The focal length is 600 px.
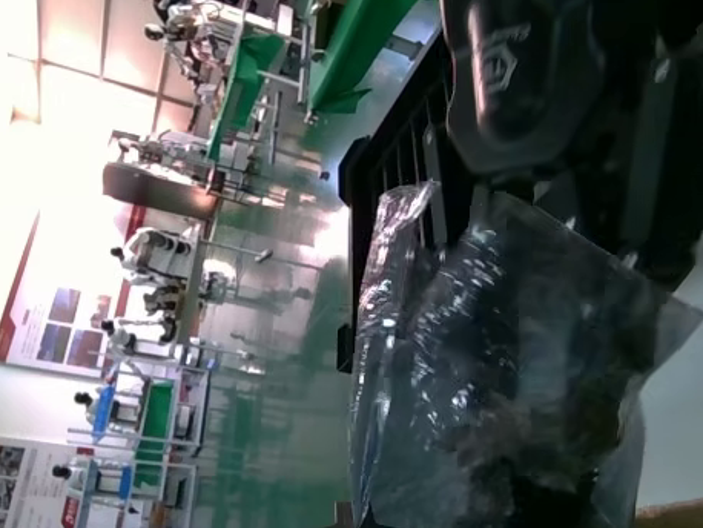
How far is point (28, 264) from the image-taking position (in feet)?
25.650

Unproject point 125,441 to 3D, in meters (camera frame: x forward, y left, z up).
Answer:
(6.443, 2.497, -1.956)

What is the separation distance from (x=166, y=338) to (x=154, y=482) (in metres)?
2.292

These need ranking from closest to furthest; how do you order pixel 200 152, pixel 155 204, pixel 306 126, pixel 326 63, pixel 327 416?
pixel 326 63
pixel 327 416
pixel 306 126
pixel 200 152
pixel 155 204

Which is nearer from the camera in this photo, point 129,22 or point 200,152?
point 200,152

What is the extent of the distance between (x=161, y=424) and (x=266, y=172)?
2921 mm

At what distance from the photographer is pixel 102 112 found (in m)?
8.464

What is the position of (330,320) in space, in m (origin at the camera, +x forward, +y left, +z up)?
(3.801, 0.132, -0.357)

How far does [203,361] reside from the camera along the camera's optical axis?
24.499 feet

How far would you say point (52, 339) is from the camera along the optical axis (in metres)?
7.568

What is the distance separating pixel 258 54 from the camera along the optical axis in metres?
5.122

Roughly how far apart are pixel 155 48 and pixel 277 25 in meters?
2.817

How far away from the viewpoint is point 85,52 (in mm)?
7781

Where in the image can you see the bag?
(504,382)

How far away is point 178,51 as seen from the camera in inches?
234.68

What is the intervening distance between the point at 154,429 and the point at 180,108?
4.531 meters

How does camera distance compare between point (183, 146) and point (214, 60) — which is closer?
point (214, 60)

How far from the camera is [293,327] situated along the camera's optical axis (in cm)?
448.7
